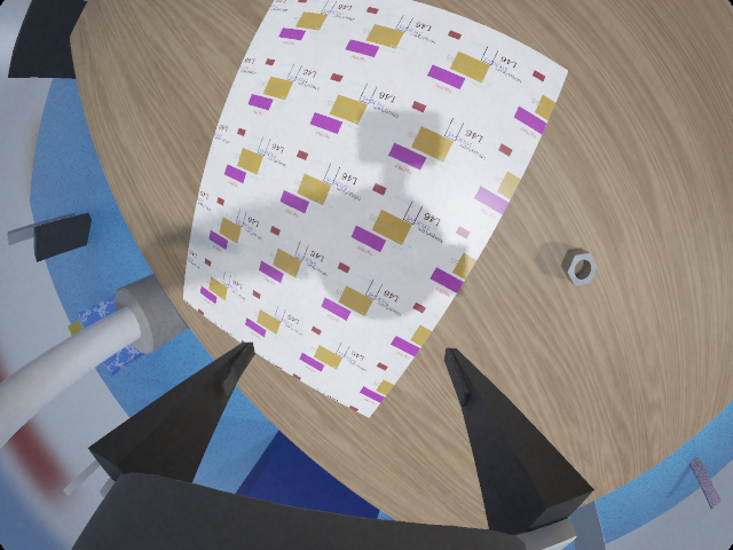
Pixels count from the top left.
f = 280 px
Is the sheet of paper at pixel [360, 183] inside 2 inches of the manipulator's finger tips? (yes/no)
no
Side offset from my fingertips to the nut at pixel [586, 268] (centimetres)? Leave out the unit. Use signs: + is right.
+14.4
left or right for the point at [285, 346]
left
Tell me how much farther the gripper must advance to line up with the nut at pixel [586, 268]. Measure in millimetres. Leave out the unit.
44
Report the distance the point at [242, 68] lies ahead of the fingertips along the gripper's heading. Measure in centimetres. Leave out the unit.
9.8
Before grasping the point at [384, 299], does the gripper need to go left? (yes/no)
no
